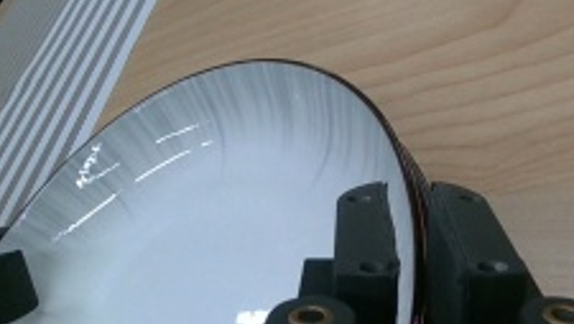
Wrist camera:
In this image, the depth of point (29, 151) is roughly 38.9 centimetres.
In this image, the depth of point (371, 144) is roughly 13.8 centimetres.
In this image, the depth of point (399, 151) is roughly 11.5 centimetres.
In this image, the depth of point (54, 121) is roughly 39.4 centimetres.
